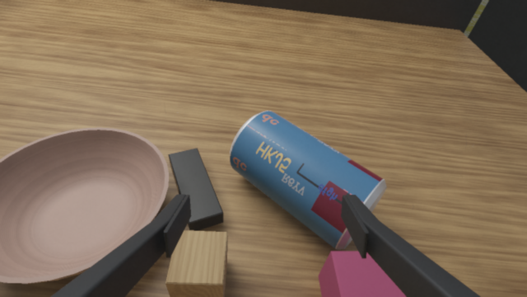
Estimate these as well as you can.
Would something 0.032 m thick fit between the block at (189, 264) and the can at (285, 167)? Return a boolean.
true
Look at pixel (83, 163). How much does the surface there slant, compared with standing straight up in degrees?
approx. 48°
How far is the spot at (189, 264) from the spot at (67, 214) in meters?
approx. 0.129 m
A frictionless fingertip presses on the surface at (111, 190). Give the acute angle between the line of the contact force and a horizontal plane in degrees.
approx. 89°
